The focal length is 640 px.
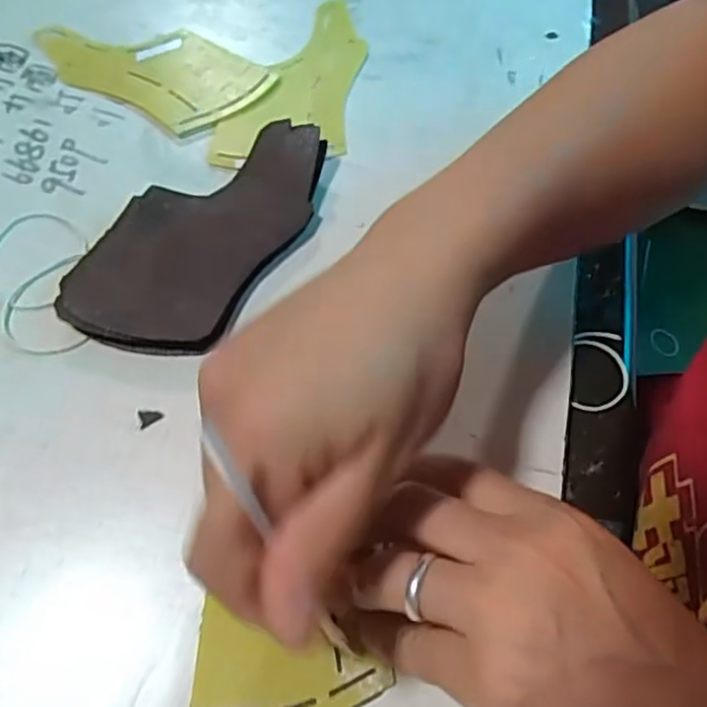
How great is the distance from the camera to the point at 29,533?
0.869 ft

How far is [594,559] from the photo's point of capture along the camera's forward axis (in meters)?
0.20

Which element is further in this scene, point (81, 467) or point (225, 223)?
point (225, 223)

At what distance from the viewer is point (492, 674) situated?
179mm

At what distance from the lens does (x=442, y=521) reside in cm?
21.2

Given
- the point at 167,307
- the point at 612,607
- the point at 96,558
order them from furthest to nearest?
1. the point at 167,307
2. the point at 96,558
3. the point at 612,607

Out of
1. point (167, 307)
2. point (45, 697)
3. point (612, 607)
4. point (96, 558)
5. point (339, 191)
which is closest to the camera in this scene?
point (612, 607)

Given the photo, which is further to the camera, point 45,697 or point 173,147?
point 173,147

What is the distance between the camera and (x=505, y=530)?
20.8cm

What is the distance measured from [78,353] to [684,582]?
27.5 centimetres

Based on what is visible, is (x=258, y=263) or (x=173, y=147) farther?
(x=173, y=147)

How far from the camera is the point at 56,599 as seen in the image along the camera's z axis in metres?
0.25

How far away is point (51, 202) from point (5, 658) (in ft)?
0.73

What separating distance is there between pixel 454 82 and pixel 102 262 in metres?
0.23

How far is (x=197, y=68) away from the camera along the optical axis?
1.284ft

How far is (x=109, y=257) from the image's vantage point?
31.2 cm

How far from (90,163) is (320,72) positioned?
0.489 ft

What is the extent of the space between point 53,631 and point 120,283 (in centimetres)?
15.3

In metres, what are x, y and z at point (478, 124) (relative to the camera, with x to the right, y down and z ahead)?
(0.073, -0.135, 0.378)

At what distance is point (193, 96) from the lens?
0.38 metres

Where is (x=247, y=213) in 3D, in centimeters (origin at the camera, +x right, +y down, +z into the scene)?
(-5.4, -7.2, 33.0)

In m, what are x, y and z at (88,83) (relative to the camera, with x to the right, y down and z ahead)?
(-0.160, -0.163, 0.388)

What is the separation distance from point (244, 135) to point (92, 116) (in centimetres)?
9.3
